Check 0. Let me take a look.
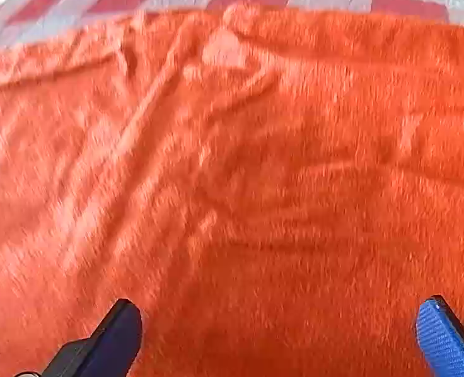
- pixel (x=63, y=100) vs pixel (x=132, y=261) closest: pixel (x=132, y=261)
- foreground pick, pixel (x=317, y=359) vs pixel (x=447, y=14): pixel (x=317, y=359)
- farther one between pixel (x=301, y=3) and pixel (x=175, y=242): pixel (x=301, y=3)
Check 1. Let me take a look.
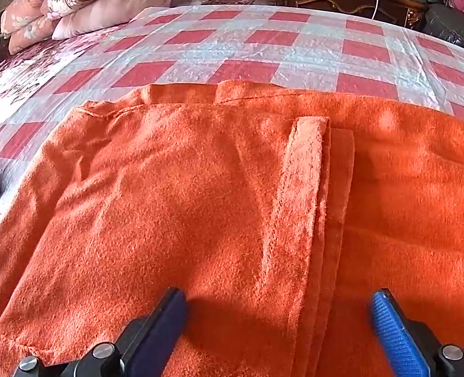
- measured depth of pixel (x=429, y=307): 9.6 centimetres
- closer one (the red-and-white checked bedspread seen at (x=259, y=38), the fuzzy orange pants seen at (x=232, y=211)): the fuzzy orange pants
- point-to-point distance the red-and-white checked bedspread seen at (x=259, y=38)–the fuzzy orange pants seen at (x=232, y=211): 27.1 centimetres
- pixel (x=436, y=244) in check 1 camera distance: 11.5 centimetres
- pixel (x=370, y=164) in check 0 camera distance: 15.1 centimetres
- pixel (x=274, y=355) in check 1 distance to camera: 9.8 centimetres
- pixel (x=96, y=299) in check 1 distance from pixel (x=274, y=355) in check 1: 9.0 centimetres
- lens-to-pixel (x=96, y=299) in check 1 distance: 12.6 centimetres
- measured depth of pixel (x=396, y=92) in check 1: 22.5 centimetres
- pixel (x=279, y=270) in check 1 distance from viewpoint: 12.1 centimetres
